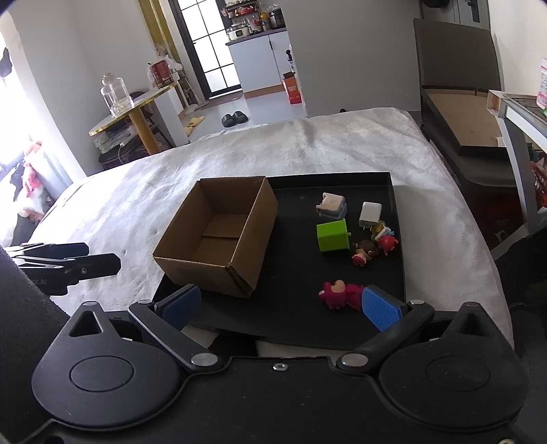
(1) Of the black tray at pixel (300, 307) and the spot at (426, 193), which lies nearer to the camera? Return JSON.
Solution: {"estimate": "black tray at pixel (300, 307)"}
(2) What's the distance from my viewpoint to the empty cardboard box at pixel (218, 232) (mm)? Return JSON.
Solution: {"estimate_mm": 470}
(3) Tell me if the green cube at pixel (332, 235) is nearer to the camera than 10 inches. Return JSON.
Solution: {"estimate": false}
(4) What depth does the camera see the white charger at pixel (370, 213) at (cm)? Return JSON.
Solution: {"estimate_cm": 40.4}
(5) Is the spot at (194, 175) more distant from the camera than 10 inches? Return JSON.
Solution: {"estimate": true}
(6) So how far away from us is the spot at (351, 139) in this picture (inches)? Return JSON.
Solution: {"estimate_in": 24.5}
